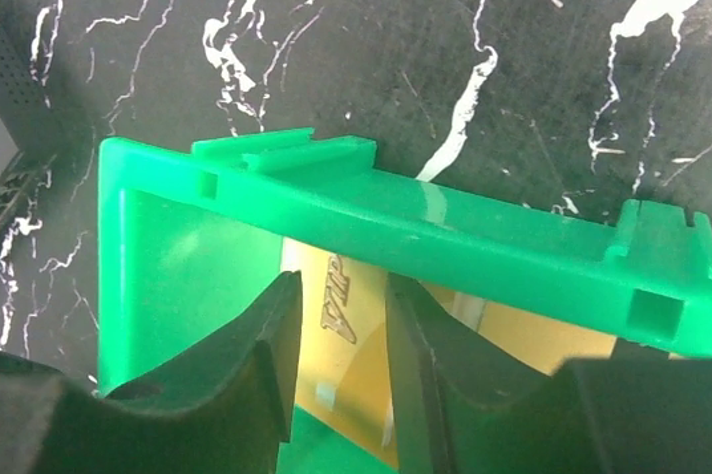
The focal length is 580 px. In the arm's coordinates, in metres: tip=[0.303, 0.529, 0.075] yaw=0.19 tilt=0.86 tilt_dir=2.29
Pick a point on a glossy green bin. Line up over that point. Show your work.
Glossy green bin: pixel (636, 280)
Where the gripper would land: (403, 239)
Offset right in the image ≈ 0.074 m
Offset up in the image ≈ 0.016 m (as if seen from straight overhead; perspective puts the point's pixel below the landing spot)
Image right, in the arm's axes = (cos(yaw), sin(yaw)) = (cos(0.19), sin(0.19)) = (0.982, 0.189)
Image up, in the arm's axes = (-sin(yaw), cos(yaw)) = (-0.189, 0.982)
Move = offset right * image right + offset up * image up = 0.074 * (0.982, 0.189) + 0.016 * (-0.189, 0.982) = (0.070, 0.030) m
Goal = tip + move = (0.303, 0.529) + (0.070, 0.030) = (0.373, 0.559) m
Length of the move = sqrt(0.070^2 + 0.030^2) = 0.076 m
Already lined up (within 0.02 m)? 0.076 >= 0.02, so no
